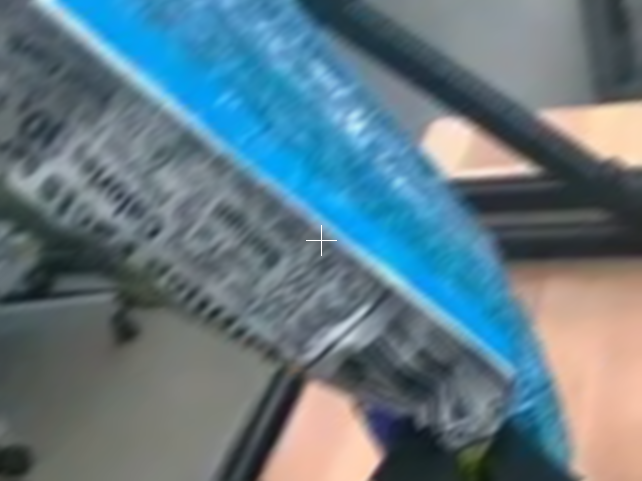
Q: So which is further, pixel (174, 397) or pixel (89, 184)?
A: pixel (174, 397)
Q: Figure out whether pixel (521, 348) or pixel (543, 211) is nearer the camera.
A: pixel (521, 348)
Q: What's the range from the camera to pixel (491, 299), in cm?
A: roughly 10.3 centimetres
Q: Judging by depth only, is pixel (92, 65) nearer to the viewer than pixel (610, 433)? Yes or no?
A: yes
